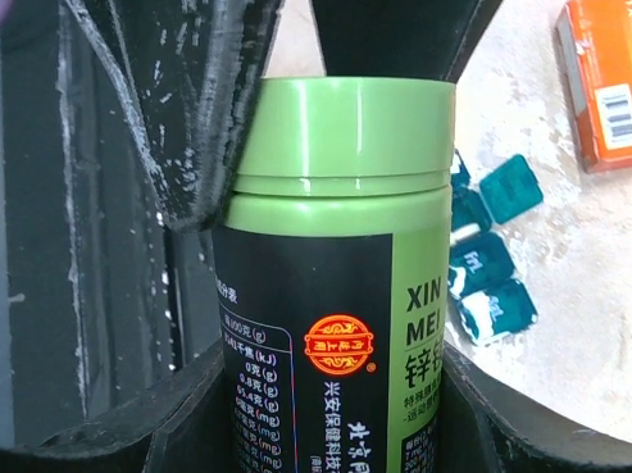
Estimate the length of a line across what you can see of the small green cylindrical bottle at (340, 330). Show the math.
Real size ≈ 4.5 cm
Opposite edges: (221, 325), (443, 335)
Size in the image = √((443 − 221)² + (335 − 325)²) = 222 px
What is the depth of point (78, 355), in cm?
32.4
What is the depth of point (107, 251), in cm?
33.0
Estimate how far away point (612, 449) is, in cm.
6.7
